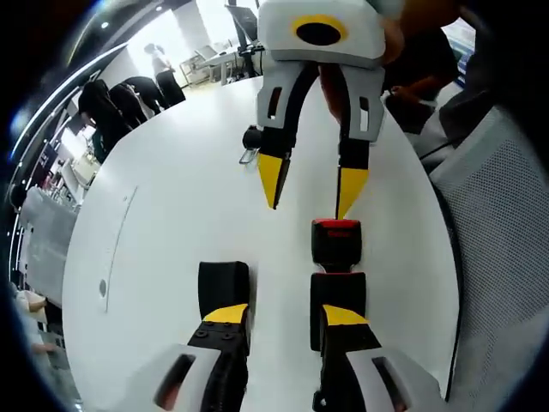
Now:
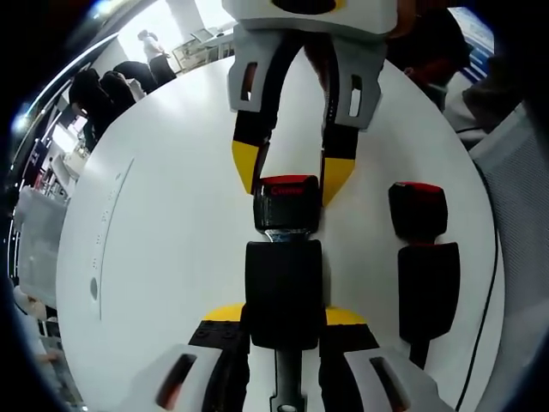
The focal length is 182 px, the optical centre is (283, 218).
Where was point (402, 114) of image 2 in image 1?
hidden
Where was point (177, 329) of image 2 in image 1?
[162, 316]
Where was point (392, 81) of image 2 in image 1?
hidden
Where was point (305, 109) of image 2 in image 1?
hidden
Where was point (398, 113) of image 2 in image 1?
hidden
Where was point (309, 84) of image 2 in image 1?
hidden
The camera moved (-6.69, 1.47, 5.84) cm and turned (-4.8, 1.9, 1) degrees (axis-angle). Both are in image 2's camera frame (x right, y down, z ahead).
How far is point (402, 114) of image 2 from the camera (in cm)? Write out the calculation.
Same point in image 1: hidden, so can't triangulate
Depth ≈ 18.5 cm
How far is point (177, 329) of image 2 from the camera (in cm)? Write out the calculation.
Same point in image 1: (162, 316)
Lens distortion: too large to triangulate
Depth ≈ 12.9 cm
